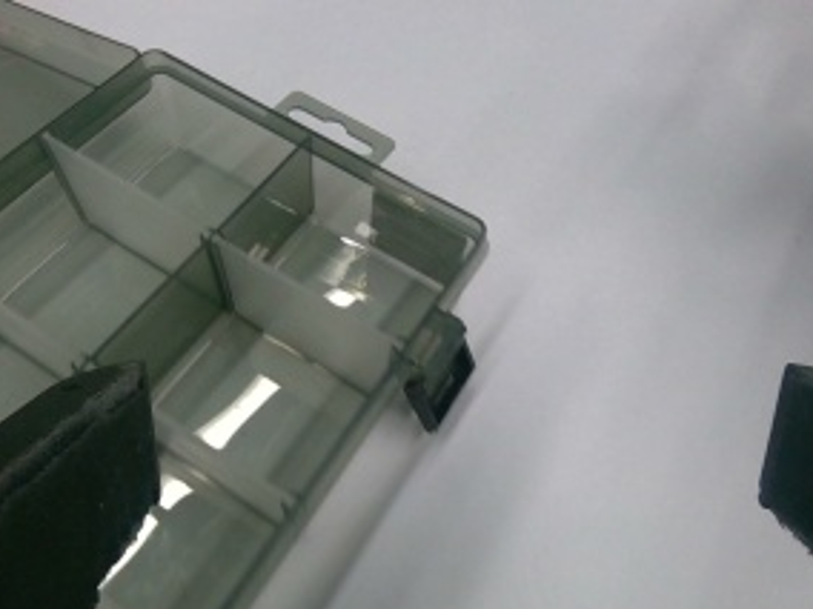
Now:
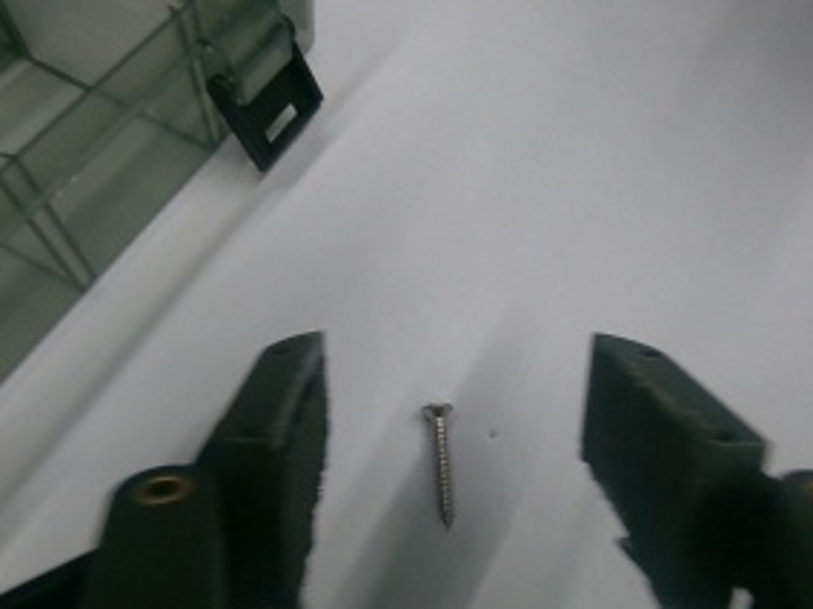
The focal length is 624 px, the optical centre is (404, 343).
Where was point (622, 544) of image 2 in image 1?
out of view
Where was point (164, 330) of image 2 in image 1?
[358, 572]
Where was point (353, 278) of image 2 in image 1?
[501, 526]
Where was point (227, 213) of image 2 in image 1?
[399, 462]
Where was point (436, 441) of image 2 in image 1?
out of view
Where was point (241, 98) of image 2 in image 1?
[426, 393]
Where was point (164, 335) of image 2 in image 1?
[359, 577]
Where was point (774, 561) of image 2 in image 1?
on the gripper
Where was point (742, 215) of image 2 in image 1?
hidden
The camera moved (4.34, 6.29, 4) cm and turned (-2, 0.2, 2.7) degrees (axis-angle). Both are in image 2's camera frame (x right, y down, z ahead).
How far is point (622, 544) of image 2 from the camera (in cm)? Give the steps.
In image 1: out of view, so can't triangulate
Depth ≈ 12.8 cm
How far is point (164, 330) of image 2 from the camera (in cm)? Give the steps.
In image 1: (358, 572)
Lens distortion: small
Corrected for the turn = (358, 572) rotated by (2, -0.2, -2.7) degrees = (367, 550)
Shift in y = 550 - 330 = 220 px
Pixels from centre = 550 - 343 = 207 px
Depth = (focal length * move down - pixels from centre * move ahead) / shift = (624 * 6.29 - 207 * 4) / 220 = (3924.96 - 828) / 220 = 3096.96 / 220 = 14.1 cm
